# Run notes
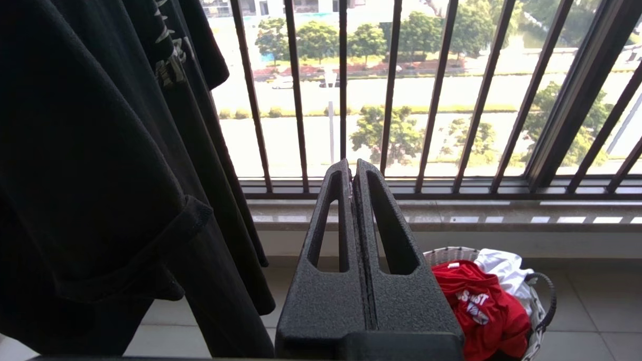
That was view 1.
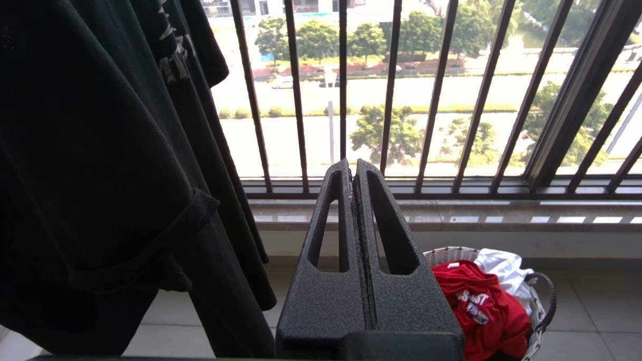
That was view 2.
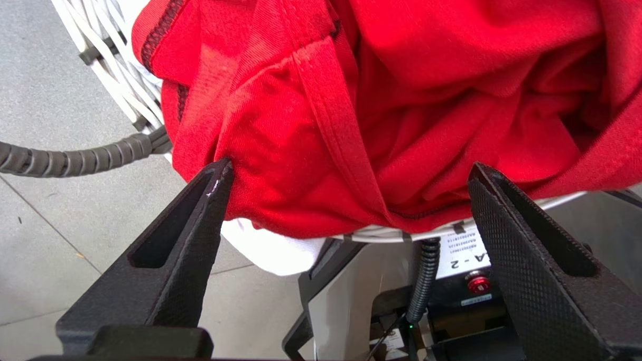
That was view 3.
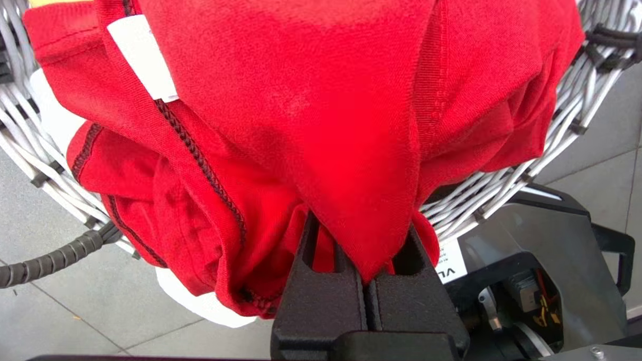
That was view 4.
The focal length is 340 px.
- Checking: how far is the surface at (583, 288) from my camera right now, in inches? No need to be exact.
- about 20 inches
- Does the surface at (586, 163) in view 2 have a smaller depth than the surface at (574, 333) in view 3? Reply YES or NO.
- NO
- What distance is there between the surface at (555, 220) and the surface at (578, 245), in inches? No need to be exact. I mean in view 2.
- about 7 inches
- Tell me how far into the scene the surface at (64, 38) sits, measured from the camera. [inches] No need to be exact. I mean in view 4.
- about 5 inches
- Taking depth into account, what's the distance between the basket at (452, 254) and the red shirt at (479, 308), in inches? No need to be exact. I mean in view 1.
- about 9 inches
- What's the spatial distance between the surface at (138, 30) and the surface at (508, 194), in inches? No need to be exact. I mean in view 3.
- about 6 inches
